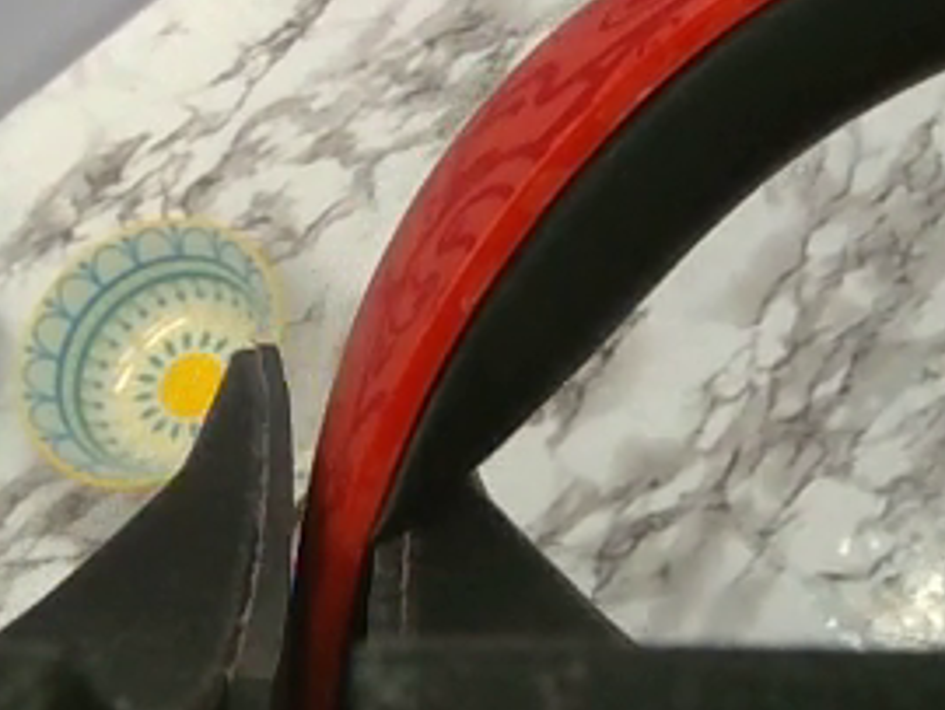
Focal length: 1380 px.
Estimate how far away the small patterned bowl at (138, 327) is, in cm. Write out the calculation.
Physical span ≈ 12.2 cm
Edges: (50, 460), (225, 233)
Span in the image = √((225 − 50)² + (460 − 233)²) = 287 px
Depth = focal length × physical span / span in the image = 1380 × 12.2 / 287 = 58.7 cm
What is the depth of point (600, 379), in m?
0.582
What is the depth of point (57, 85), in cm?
74.3
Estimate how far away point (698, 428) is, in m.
0.561
